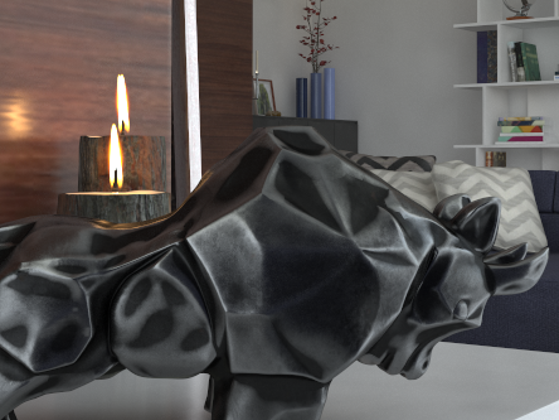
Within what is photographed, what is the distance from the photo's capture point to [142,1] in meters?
0.95

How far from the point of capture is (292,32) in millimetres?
7358

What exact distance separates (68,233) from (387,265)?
0.47 feet

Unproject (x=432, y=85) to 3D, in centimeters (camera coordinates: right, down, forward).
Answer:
(97, -79, 696)

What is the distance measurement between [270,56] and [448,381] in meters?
6.60

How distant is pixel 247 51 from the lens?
6316 mm

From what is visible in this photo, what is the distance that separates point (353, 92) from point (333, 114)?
199mm

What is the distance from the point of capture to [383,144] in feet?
23.6

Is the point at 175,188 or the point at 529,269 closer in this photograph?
the point at 529,269

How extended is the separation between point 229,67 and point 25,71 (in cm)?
539

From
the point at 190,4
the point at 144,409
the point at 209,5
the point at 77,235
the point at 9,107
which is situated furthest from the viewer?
the point at 209,5

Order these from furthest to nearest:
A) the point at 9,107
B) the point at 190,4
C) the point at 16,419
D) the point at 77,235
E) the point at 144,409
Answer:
the point at 190,4, the point at 9,107, the point at 144,409, the point at 16,419, the point at 77,235

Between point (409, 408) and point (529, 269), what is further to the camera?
point (409, 408)

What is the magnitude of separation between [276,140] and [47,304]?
0.13 metres

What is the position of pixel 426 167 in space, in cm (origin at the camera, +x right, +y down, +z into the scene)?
(60, -18, 452)

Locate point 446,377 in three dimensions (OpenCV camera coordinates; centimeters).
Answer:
(10, 10, 68)

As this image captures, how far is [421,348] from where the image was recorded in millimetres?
545

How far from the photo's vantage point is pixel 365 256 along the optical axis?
493 millimetres

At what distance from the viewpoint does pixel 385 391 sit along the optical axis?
0.65 metres

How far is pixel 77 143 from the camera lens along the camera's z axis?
2.95 feet

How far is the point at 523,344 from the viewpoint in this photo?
3.32 metres

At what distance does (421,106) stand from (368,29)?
66cm

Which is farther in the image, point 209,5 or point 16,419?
point 209,5
